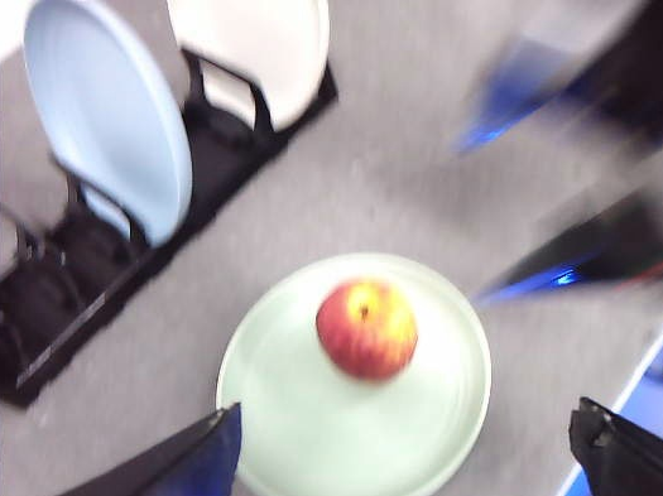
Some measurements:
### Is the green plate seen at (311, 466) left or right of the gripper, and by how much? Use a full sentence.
The arm's lateral step to align the jaws with the green plate is 2.7 inches to the left.

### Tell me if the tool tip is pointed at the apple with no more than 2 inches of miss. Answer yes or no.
No

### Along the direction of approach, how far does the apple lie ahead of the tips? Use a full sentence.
The along-axis distance from the fingertips to the apple works out to 9.2 inches.

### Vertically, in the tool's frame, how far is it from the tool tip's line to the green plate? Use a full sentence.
To bring the jaws onto the green plate vertically in the wrist view, the gripper should travel 7.1 inches down.

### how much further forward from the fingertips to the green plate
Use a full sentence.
Only counting the approach direction, the green plate is forward of the fingertip plane by 9.0 inches.

